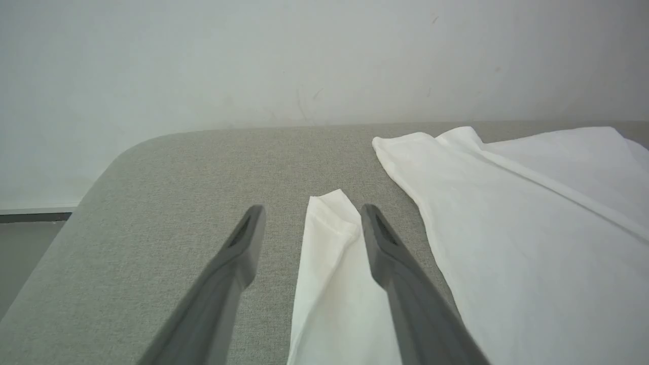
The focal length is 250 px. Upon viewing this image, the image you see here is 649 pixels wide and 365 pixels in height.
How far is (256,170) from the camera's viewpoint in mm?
313

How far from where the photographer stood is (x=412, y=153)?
31.9cm

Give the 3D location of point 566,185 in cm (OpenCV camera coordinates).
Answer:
(27.8, 1.1, 27.4)

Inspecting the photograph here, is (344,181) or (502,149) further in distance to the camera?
(502,149)

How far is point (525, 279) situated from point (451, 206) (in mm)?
86

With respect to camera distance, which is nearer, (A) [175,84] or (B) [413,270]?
(B) [413,270]

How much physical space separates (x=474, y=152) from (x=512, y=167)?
4.3 cm

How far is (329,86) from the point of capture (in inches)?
19.23

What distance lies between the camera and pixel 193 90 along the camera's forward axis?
483 millimetres

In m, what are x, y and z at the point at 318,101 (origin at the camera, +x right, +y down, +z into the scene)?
(-0.011, -0.154, 0.511)

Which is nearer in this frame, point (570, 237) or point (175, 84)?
point (570, 237)

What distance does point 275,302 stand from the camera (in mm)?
195

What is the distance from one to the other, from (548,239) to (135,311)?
370 millimetres

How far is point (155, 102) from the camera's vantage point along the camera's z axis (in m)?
0.497

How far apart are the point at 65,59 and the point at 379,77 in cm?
57.8

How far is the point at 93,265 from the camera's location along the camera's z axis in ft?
0.744

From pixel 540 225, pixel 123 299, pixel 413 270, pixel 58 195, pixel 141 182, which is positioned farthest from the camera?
pixel 58 195

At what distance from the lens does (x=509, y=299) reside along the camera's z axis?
19.1 cm

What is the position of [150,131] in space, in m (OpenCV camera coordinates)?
(-0.385, -0.100, 0.545)

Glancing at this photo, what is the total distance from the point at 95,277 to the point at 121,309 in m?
0.052

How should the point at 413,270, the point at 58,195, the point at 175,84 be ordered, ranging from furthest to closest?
1. the point at 58,195
2. the point at 175,84
3. the point at 413,270

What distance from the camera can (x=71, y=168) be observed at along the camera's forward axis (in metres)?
0.614

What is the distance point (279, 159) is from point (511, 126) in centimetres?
38.1
